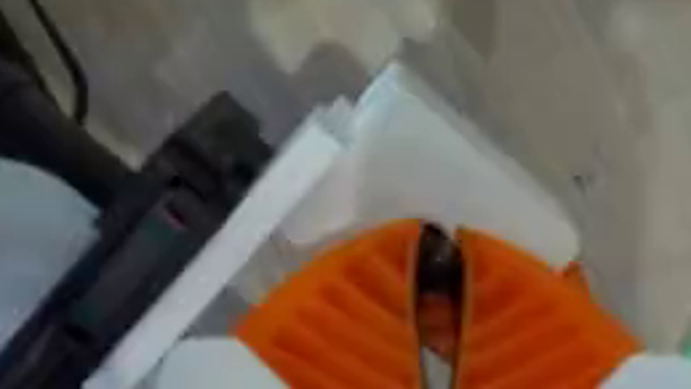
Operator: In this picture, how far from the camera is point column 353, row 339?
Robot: around 0.143 m
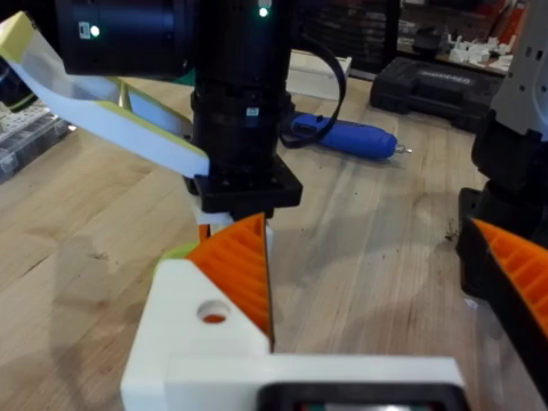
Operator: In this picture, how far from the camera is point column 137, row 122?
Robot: around 0.240 m
